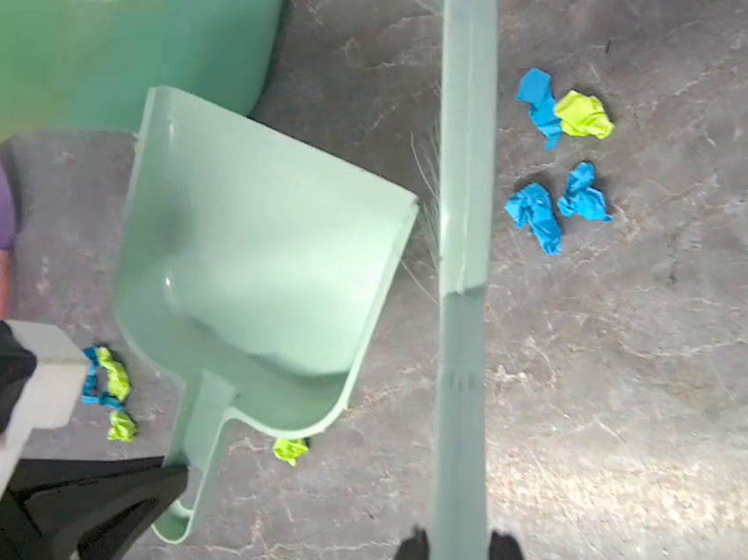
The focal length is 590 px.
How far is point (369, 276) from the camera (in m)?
0.287
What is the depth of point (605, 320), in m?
0.311
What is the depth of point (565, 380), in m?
0.324
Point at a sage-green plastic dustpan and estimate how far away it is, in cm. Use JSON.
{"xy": [264, 241], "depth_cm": 30.0}
